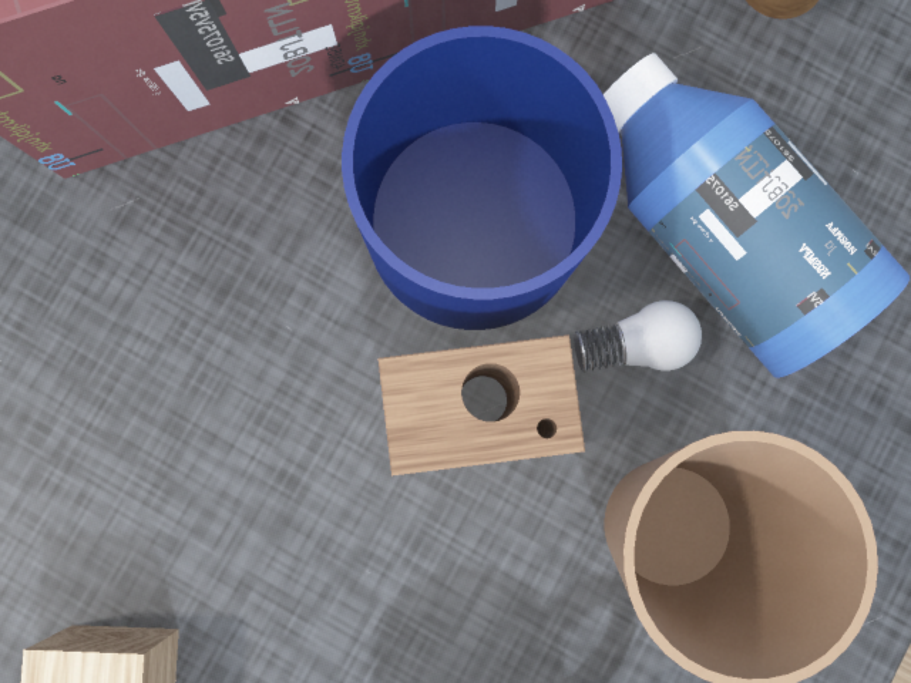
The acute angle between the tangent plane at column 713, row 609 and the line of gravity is 7 deg.
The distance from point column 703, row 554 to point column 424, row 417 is 13.7 cm.
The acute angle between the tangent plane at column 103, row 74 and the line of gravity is 0 deg.
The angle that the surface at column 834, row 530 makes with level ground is 83 deg.
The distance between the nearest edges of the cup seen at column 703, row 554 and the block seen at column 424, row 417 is 1.9 cm.
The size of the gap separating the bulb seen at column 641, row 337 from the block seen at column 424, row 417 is 1.1 cm.
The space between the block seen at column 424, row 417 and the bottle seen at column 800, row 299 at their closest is 5.7 cm.
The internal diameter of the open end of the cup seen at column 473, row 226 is 8.2 cm.
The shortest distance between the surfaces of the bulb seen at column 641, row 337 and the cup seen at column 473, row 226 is 1.6 cm.
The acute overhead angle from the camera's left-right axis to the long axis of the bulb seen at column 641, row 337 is 11 deg.
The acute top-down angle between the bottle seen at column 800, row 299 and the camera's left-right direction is 50 deg.
